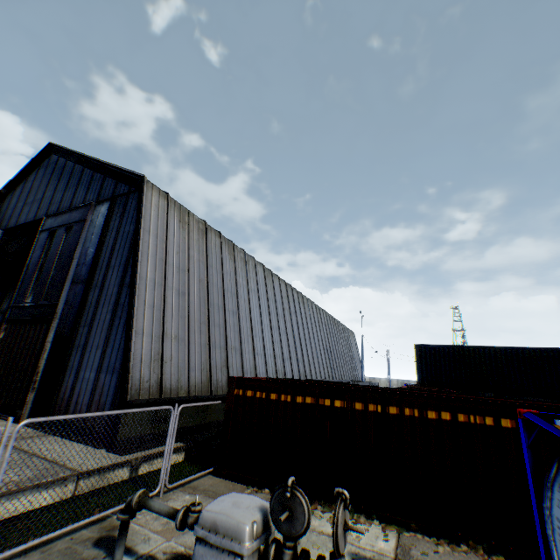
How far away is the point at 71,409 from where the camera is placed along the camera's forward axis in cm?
1073

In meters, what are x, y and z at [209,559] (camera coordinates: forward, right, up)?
(3.72, -0.94, -3.71)

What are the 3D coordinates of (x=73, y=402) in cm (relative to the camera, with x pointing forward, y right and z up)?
(1080, -795, -471)

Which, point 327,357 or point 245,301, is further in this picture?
point 327,357

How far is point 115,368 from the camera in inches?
410

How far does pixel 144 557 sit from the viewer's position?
496 centimetres

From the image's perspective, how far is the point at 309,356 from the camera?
26.7 meters

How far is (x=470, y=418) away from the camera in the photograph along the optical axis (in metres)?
6.69

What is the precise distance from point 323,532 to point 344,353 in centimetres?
3556

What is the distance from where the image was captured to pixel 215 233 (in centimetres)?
1747

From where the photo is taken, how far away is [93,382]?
10680 millimetres

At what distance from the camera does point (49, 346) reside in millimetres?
12523

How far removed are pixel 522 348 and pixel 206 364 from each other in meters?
19.9

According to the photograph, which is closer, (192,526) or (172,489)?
(192,526)

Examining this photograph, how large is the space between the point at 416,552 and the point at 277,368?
14501mm

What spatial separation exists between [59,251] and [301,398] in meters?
14.7

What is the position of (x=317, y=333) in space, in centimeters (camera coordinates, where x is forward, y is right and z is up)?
(3105, 412, -597)

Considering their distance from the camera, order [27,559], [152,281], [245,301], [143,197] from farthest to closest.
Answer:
[245,301] > [143,197] > [152,281] > [27,559]

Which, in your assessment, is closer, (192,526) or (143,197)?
(192,526)

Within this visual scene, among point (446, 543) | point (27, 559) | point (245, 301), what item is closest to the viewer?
point (27, 559)

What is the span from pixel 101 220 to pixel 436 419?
16158 millimetres

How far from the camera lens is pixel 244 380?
953 centimetres

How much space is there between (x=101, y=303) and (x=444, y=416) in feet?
42.8
